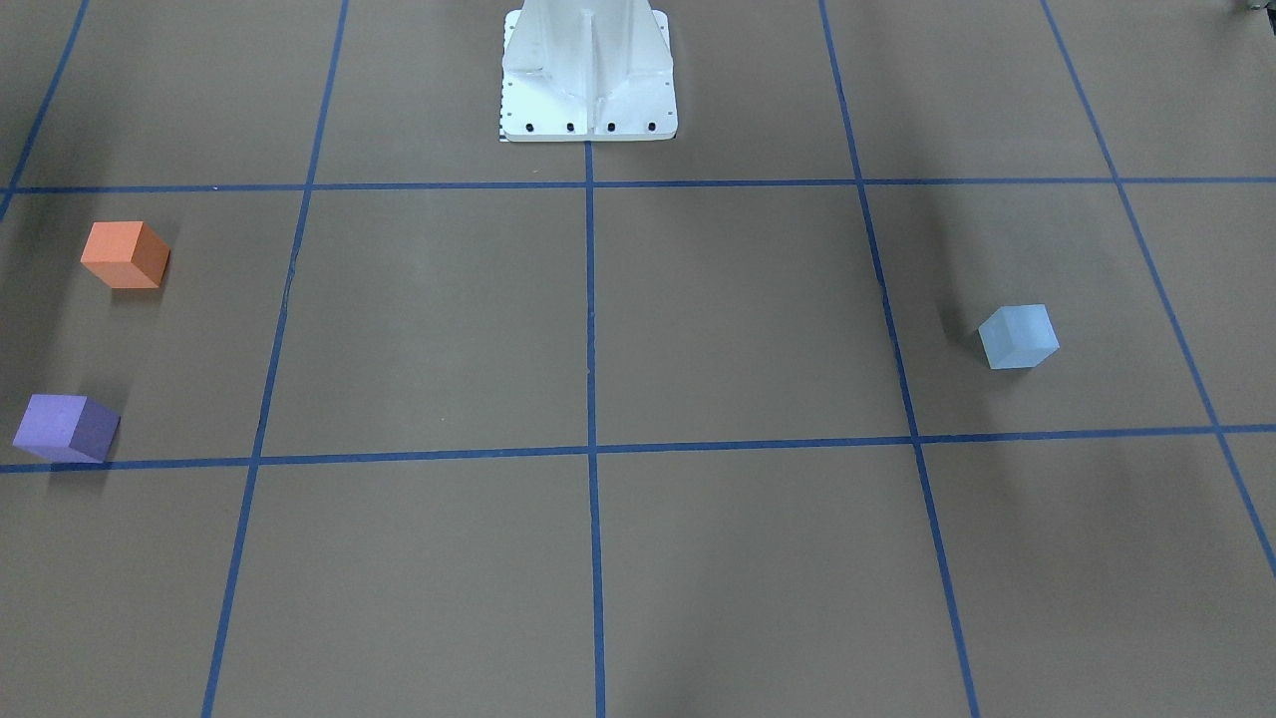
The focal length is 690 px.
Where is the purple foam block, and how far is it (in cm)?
(55, 428), 75.0 cm
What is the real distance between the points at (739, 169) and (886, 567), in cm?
59.0
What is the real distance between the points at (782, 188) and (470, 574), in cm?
67.8
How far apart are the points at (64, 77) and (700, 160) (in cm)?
95.1
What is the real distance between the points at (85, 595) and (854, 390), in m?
0.910
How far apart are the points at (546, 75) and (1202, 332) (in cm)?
100.4
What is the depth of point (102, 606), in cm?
73.8
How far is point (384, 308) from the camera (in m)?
0.893
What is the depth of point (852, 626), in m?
0.762
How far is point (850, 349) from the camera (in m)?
0.909
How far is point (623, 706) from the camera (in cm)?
72.1
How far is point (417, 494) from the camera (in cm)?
80.6
